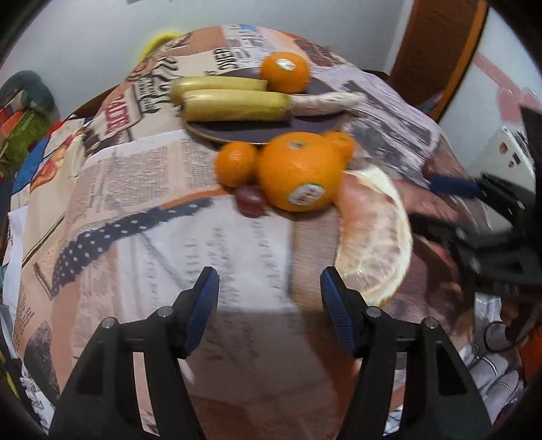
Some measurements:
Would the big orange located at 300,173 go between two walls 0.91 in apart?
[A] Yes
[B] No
[B] No
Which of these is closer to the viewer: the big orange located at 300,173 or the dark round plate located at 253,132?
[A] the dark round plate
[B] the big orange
[B] the big orange
